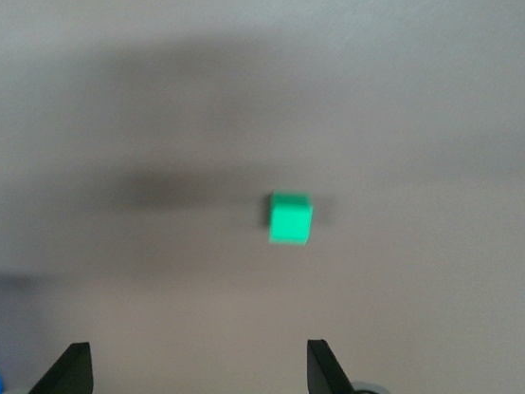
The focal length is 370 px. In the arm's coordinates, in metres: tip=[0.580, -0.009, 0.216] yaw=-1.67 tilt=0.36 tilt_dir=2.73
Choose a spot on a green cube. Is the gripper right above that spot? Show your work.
Green cube: at (290, 207)
Going straight down, the gripper lands at: (235, 175)
Gap right in the picture ≈ 0.053 m
Gap up in the picture ≈ -0.021 m
Picture right, in the arm's axes = (cos(yaw), sin(yaw)) = (cos(-1.67), sin(-1.67)) = (-0.099, -0.995)
Picture up, in the arm's axes = (-sin(yaw), cos(yaw)) = (0.995, -0.099)
Move = gap right × picture right + gap up × picture up = 0.053 × (-0.099, -0.995) + (-0.021) × (0.995, -0.099) = (-0.026, -0.051) m
Goal = tip + move = (0.580, -0.009) + (-0.026, -0.051) = (0.554, -0.060) m
Distance to move = √((-0.026)² + (-0.051)²) = 0.057 m
Lined up (within 0.02 m)? 0.057 ≥ 0.02, so no
